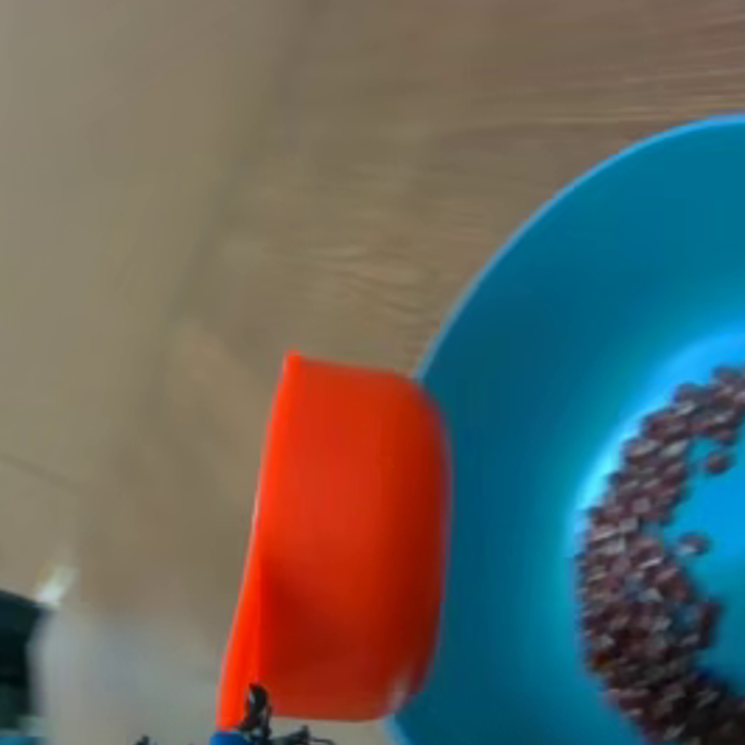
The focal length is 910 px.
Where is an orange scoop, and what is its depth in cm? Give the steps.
Location: (337, 609)
Endpoints: (317, 719), (382, 372)
Size in the image = sqrt((382 - 317)^2 + (719 - 372)^2) = 353 px
True size ≈ 5.4 cm
Distance = focal length * true size / size in the image = 910 * 5.4 / 353 = 13.9 cm
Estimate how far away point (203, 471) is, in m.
0.740
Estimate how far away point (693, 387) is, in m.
0.261
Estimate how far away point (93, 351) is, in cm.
97.1
